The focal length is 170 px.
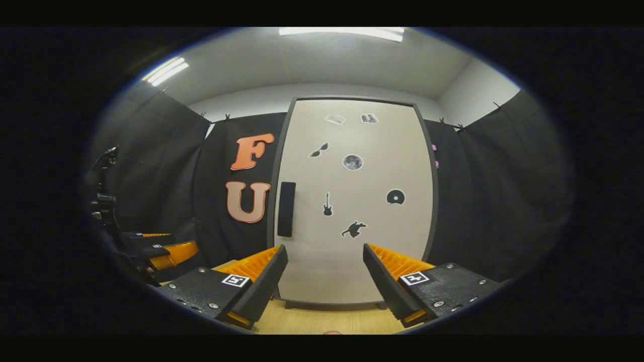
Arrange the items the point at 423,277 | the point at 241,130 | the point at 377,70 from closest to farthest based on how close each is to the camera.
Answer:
1. the point at 423,277
2. the point at 241,130
3. the point at 377,70

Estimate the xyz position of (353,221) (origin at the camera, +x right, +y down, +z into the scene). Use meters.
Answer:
(0.068, 0.092, 0.339)

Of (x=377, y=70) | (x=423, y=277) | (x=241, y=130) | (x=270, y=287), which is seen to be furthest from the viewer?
(x=377, y=70)

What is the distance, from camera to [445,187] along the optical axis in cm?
92.0

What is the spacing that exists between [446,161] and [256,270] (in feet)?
4.44

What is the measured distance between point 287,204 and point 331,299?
1.011 ft

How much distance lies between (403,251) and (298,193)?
0.964 feet

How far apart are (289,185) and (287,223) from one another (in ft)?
0.32

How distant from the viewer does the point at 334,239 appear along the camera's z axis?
0.34m

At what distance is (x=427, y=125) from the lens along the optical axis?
107.6 centimetres

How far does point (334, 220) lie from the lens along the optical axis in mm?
343

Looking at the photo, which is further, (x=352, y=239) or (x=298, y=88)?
(x=298, y=88)

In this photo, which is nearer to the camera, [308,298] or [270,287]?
[270,287]

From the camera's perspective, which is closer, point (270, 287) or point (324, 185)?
point (270, 287)

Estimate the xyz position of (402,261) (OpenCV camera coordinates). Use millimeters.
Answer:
(61, 67, 100)

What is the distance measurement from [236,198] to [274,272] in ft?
3.21

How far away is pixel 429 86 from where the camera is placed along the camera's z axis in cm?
160.4

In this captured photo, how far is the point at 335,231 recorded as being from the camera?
1.111 ft

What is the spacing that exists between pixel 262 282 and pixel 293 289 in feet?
1.15

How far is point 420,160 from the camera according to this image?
0.36 meters

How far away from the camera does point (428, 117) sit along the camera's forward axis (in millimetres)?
1804

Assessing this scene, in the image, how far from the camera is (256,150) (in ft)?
3.14

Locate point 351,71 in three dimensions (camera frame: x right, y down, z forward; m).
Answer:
(0.376, -1.667, 1.558)
